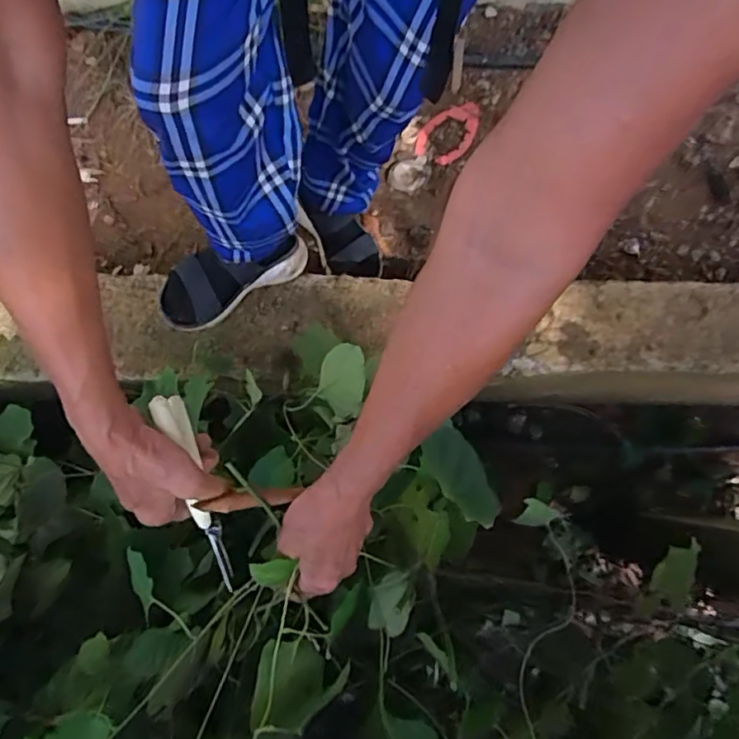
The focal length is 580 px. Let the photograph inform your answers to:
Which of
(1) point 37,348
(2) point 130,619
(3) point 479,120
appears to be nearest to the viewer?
(1) point 37,348

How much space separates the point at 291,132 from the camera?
0.626 metres

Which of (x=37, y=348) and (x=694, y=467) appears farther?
(x=694, y=467)

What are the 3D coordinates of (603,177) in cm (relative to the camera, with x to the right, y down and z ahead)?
(9.0, -7.5, 23.5)

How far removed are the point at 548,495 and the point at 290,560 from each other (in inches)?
39.23

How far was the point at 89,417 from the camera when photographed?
33.6cm

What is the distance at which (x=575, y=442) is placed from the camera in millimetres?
1321

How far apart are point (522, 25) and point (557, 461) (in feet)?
2.898

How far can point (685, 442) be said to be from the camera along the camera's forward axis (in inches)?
54.21

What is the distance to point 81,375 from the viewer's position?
1.051 feet

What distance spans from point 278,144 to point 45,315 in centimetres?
40.9

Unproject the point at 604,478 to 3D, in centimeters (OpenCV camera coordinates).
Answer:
(50.7, 23.6, 132.0)

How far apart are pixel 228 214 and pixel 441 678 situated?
0.490 metres

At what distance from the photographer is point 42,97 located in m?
0.255

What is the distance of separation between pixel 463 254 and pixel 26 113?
0.695 ft

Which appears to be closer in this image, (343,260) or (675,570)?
(675,570)

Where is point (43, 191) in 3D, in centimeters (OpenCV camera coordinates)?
(-15.9, -8.7, 26.9)

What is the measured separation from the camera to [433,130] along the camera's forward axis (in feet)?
3.551

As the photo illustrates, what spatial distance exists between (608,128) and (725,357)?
809 mm

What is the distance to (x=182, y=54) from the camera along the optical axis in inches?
17.81

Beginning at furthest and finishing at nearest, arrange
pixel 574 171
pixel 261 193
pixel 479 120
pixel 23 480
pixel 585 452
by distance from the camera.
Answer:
pixel 585 452 → pixel 479 120 → pixel 23 480 → pixel 261 193 → pixel 574 171

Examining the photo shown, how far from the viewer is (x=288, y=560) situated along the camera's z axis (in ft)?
1.355

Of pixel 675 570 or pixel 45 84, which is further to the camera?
pixel 675 570
